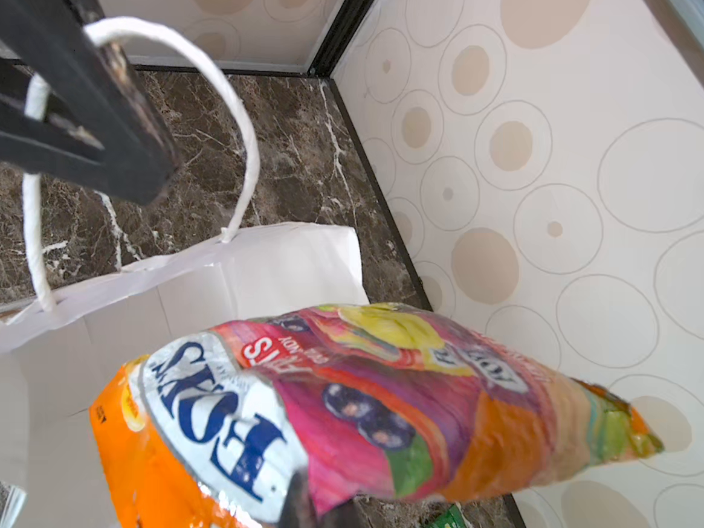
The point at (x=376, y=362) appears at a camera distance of 0.12 m.
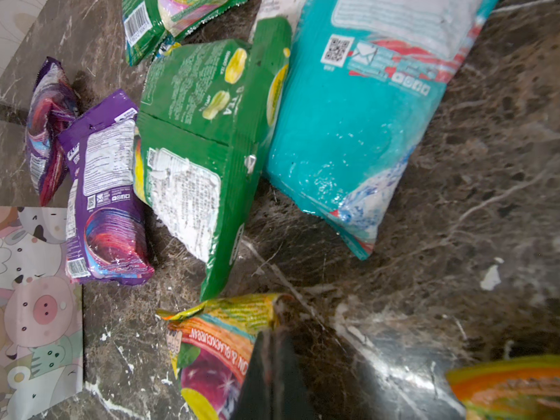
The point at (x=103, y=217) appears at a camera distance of 0.21 m.
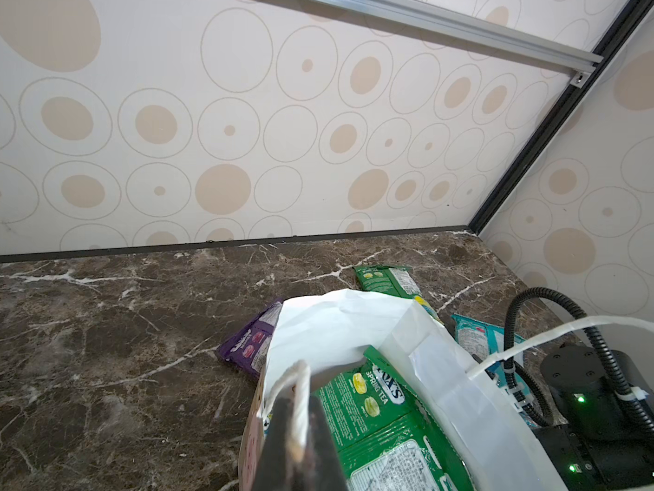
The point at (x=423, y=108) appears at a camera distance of 0.64 m.
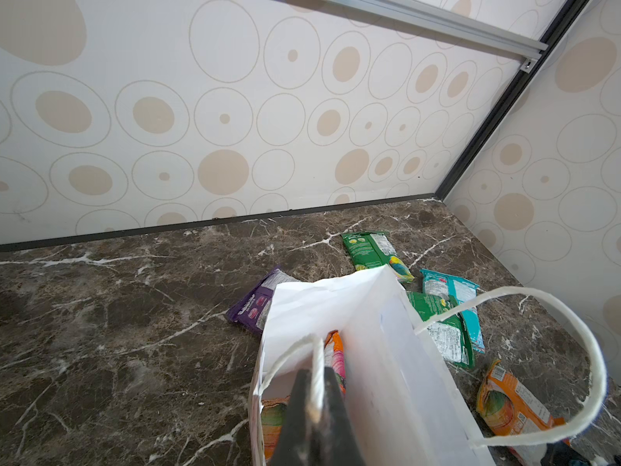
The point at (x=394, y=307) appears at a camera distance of 0.25 m.
